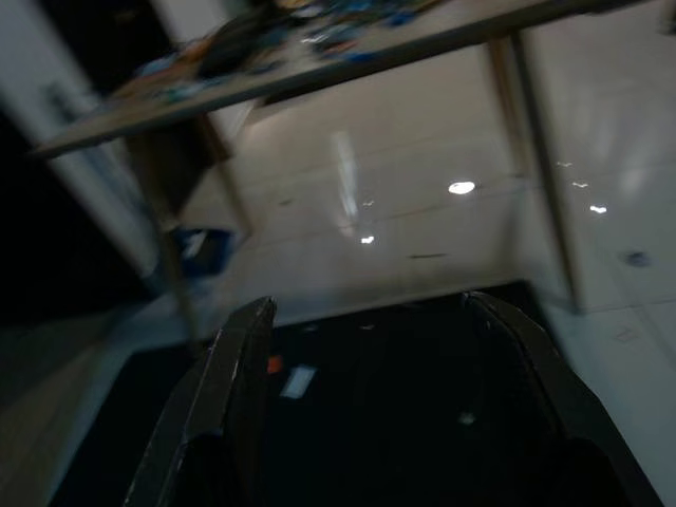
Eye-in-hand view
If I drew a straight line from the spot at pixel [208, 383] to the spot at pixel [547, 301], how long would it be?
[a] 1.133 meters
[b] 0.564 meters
[a] 1.133 meters
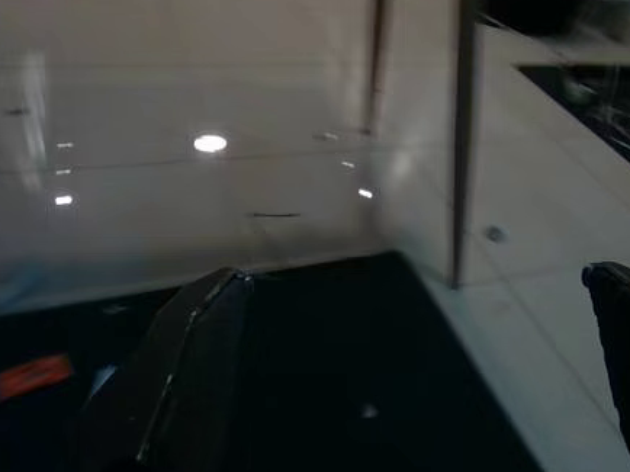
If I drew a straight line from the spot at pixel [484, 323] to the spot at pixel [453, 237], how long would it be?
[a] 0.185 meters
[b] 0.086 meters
[a] 0.185 meters
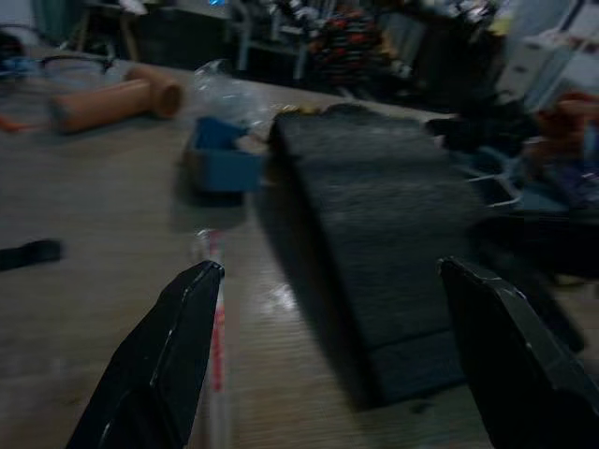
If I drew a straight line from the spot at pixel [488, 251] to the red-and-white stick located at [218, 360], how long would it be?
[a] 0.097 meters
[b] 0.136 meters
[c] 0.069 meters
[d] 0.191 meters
[d] 0.191 meters
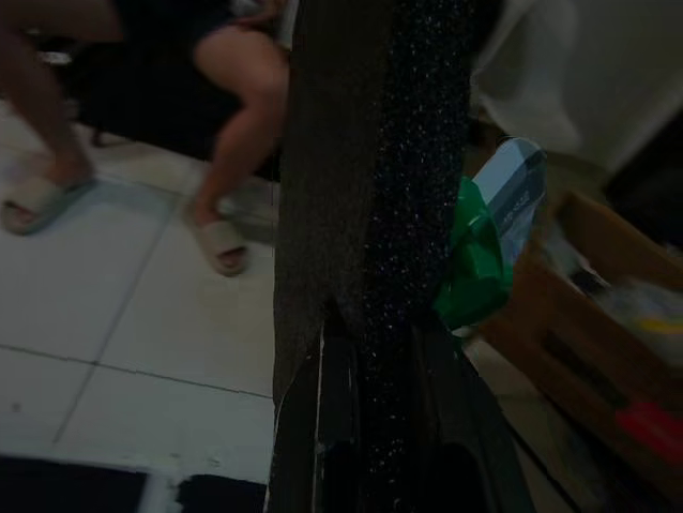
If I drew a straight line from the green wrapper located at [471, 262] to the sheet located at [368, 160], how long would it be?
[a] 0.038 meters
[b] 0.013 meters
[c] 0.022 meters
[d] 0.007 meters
[a] 0.038 meters
